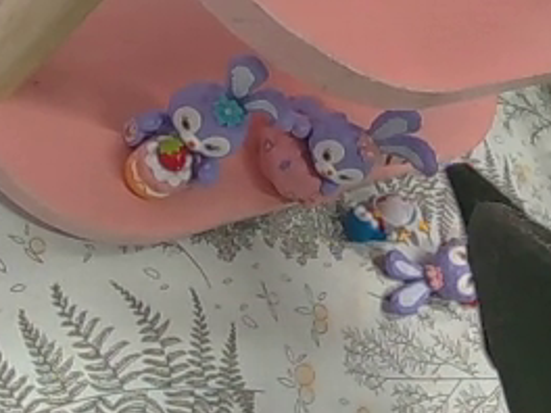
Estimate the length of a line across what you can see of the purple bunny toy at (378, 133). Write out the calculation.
Actual size ≈ 5.6 cm
Opposite edges: (307, 148), (419, 125)
Size in pixels = √((419 − 307)² + (148 − 125)²) = 114 px
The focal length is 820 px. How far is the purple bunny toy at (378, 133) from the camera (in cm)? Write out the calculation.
Depth = focal length × actual size / size in pixels = 820 × 5.6 / 114 = 40.3 cm
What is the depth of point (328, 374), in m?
0.432
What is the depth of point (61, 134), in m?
0.361
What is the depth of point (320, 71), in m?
0.234
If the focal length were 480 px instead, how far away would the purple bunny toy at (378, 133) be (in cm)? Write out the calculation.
Depth = focal length × actual size / size in pixels = 480 × 5.6 / 114 = 23.6 cm
